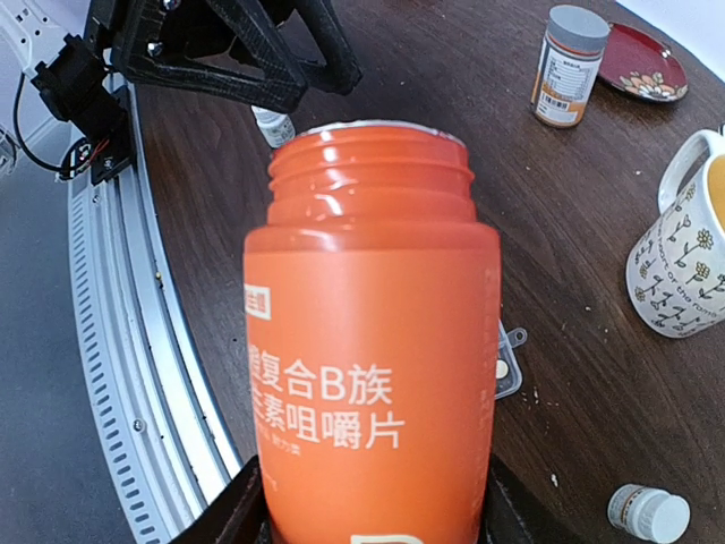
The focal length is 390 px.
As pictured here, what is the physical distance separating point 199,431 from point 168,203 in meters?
0.228

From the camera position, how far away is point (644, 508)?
0.154 meters

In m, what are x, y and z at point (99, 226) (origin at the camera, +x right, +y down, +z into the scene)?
(-0.306, -0.049, 0.361)

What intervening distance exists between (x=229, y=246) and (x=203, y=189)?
0.262 ft

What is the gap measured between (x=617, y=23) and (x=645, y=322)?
0.391 meters

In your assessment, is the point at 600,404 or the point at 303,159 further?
the point at 600,404

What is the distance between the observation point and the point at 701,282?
0.530ft

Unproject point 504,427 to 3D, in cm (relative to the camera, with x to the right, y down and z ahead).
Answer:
(9.1, 10.5, 23.0)

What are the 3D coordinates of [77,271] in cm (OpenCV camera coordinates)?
(-32.0, 0.2, 34.0)

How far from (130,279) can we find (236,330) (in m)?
0.139

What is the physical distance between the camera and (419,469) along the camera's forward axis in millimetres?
56

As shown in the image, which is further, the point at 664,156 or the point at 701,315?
the point at 664,156

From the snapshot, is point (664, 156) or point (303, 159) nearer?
point (303, 159)

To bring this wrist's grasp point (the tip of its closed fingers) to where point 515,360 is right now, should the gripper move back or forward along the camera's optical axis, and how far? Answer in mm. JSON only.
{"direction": "forward", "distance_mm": 150}

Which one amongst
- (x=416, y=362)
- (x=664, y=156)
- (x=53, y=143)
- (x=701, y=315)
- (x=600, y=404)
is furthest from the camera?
(x=53, y=143)

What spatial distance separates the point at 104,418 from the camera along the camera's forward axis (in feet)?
0.883

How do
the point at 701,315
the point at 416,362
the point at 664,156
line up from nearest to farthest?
the point at 416,362
the point at 701,315
the point at 664,156

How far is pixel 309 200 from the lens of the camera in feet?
0.204

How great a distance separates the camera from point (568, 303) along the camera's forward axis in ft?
0.837

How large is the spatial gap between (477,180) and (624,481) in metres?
0.261

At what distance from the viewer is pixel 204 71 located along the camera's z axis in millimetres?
124

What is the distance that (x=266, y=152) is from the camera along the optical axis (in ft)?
1.174

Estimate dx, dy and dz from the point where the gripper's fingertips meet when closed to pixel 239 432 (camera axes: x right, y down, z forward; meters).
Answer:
(-0.096, 0.065, 0.163)

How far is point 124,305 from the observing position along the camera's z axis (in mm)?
314

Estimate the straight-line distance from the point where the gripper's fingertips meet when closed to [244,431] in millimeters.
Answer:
198

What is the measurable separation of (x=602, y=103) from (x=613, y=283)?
0.673 ft

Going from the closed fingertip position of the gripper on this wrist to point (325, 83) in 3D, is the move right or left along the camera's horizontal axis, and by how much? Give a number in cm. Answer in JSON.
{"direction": "left", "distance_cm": 2.1}
